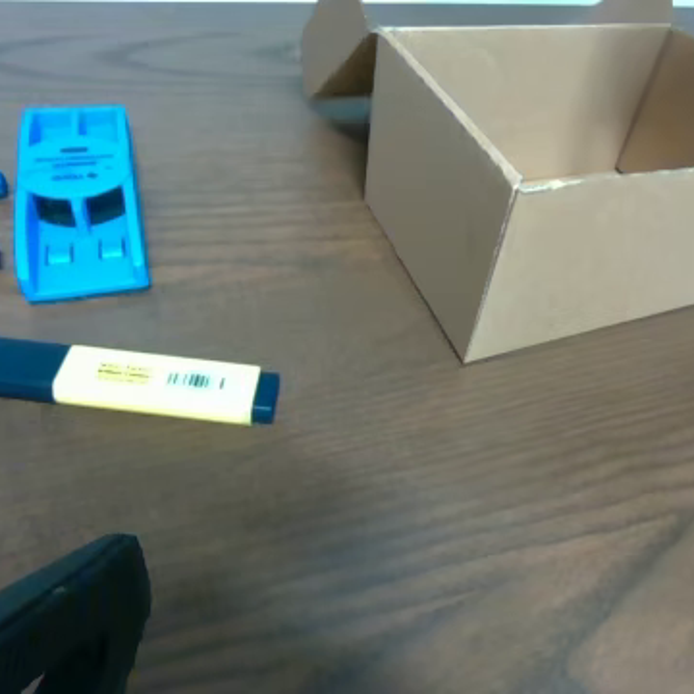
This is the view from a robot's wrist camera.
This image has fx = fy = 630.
(1) In the direction the gripper is pointing, how far off is the highlighter at (26, 369)? No need to be exact.
Solution: 14 centimeters
(2) How far is the highlighter at (26, 369) laterally from where the fingertips are? No need to be exact.
Solution: Left by 15 centimeters
